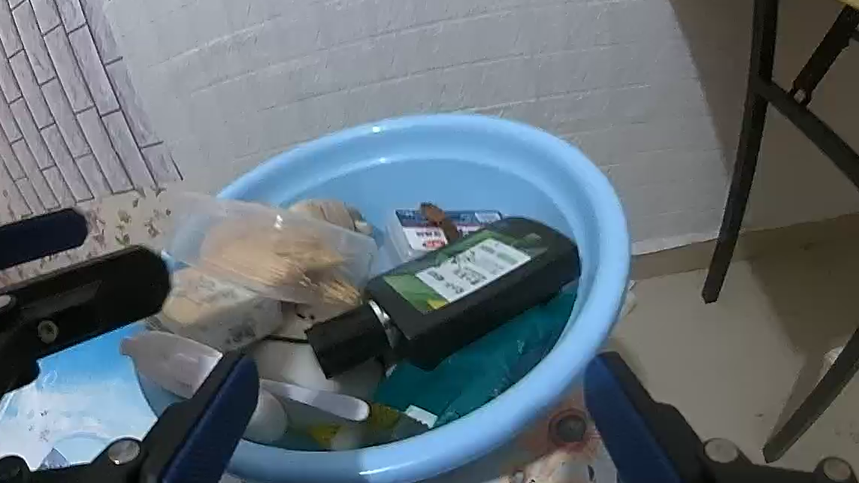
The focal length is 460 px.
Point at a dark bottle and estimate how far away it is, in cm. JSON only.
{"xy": [424, 309], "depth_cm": 17.7}
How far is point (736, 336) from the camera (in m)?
0.77
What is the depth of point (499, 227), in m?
0.22
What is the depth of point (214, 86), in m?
0.72
